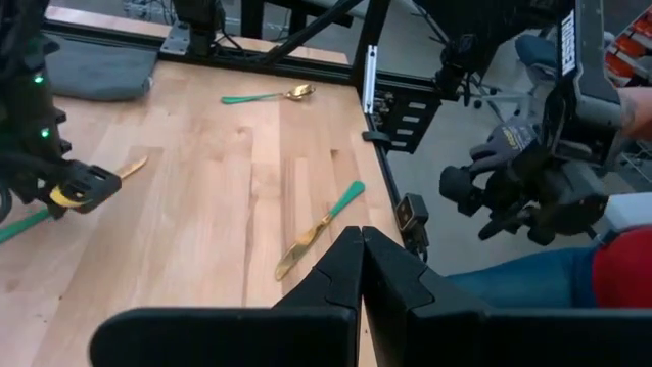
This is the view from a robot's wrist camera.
(1) At what distance from the camera does point (258, 61) appear? In centimeters, please.
Solution: 75.5
(2) As seen in the photo, which lies farther from the camera: point (439, 277) or point (280, 240)?
Solution: point (280, 240)
(3) Which is nearer to us in this shot, point (19, 120) or point (428, 38)?
Solution: point (19, 120)
(4) how far point (439, 277) from point (348, 124)
In centimeters, please.
Solution: 63.9
